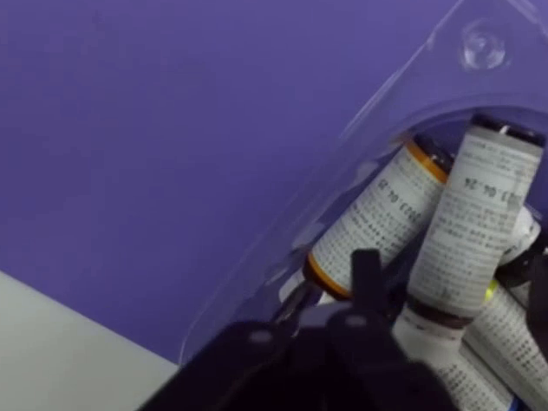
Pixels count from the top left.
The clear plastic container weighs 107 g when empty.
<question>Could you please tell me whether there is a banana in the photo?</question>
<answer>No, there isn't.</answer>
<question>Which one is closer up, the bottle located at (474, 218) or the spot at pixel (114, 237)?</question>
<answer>The bottle located at (474, 218) is closer.</answer>
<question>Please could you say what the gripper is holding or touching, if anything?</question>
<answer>It isn't clear that it's holding anything.</answer>
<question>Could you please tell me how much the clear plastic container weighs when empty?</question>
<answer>107 g</answer>
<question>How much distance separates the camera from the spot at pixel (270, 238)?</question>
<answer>The depth is 9.7 inches.</answer>
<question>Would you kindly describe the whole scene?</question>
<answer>A clear plastic container sits on a purple surface, holding several small cylindrical items with white printed labels and dark ends. Some of the labels have coloured bands, such as orange. Dark gripper parts are visible along the bottom edge, and a pale surface shows in the lower left corner.</answer>
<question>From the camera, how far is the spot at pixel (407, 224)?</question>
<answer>Somewhere near 8.2 inches.</answer>
